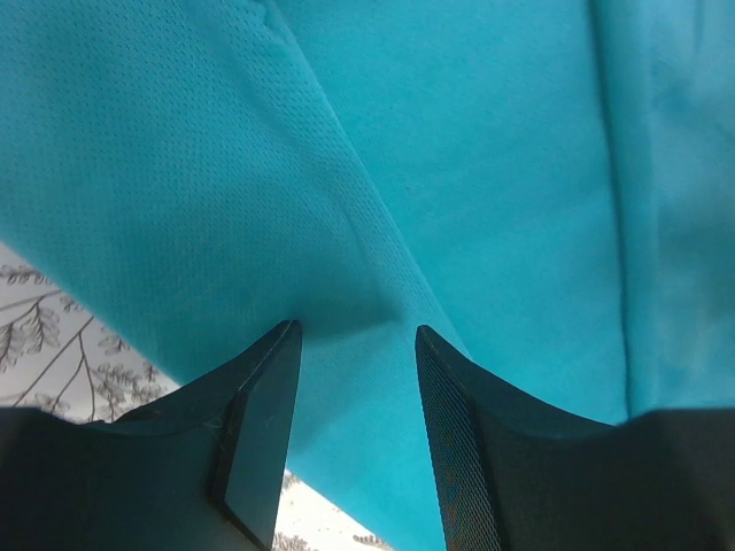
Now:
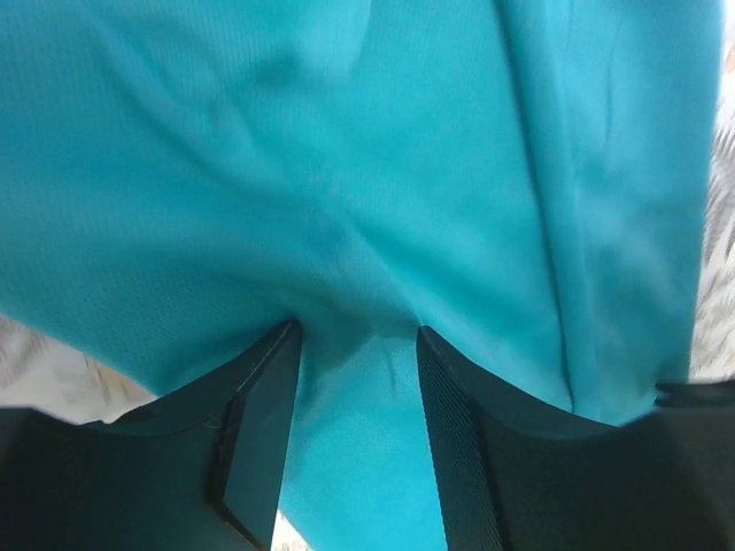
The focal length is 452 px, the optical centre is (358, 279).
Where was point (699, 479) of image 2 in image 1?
on the gripper
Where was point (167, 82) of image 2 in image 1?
out of view
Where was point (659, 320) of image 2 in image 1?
out of view
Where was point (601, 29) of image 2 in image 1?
out of view
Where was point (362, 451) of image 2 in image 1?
hidden
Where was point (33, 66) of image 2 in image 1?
out of view
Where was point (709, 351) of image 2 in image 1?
out of view
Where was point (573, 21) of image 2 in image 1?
out of view
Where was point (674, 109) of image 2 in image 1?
out of view
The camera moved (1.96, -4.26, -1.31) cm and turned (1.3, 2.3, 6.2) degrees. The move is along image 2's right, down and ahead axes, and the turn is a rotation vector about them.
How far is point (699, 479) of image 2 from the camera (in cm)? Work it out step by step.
In image 1: it moves with the camera, so can't triangulate
Depth by eye ≈ 3.1 cm
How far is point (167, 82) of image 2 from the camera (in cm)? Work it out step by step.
In image 1: out of view, so can't triangulate
Depth by eye ≈ 10.5 cm
